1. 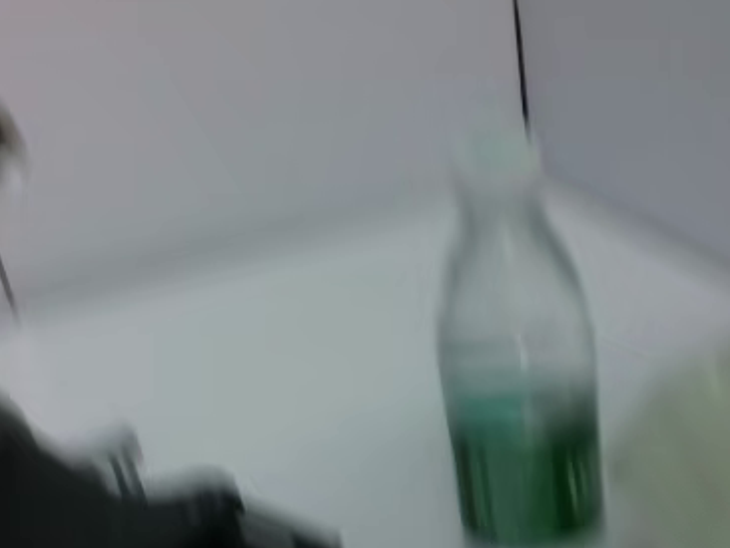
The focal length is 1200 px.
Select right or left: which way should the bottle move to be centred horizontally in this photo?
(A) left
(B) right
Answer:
A
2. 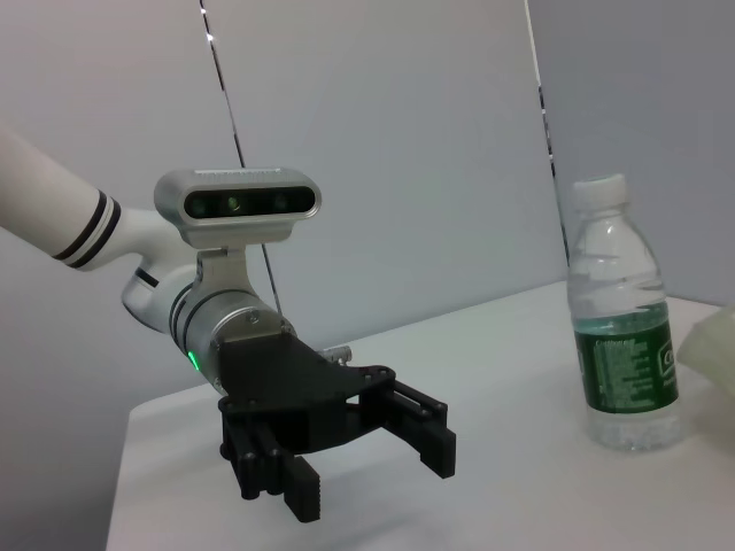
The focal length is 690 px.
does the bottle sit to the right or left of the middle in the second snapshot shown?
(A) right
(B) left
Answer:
A
